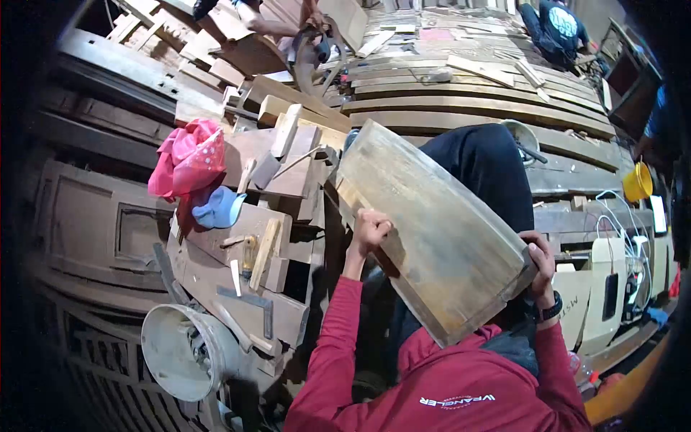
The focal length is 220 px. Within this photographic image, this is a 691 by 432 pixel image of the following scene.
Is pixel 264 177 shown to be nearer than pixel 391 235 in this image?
No

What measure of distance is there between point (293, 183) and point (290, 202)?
0.131m

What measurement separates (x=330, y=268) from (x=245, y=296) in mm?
328

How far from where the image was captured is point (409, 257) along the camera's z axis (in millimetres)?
463

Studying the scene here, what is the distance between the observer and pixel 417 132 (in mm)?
1264

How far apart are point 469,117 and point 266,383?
166.4 cm

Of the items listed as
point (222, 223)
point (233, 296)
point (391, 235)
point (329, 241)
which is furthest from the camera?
point (329, 241)

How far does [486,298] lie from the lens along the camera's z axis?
33.2 centimetres

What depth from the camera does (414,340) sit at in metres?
0.420

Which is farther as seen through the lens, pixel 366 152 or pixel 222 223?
pixel 222 223

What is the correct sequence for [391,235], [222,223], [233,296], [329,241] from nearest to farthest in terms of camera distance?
[391,235] < [233,296] < [222,223] < [329,241]

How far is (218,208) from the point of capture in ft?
2.162

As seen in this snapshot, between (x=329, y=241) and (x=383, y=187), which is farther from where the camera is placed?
(x=329, y=241)

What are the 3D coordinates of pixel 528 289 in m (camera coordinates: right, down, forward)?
(0.370, 0.164, 0.335)

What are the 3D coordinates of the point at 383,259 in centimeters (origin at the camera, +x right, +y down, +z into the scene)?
(7.2, 11.4, 51.7)

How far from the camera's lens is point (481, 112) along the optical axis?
3.515 feet

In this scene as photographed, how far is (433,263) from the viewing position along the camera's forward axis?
0.418m

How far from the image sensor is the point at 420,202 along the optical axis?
0.457 meters

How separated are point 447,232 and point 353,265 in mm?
213

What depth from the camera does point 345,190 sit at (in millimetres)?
638

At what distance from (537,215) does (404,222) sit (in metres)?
0.602

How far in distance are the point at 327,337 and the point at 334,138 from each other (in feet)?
2.856

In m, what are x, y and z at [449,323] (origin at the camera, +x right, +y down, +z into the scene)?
(0.194, 0.224, 0.375)
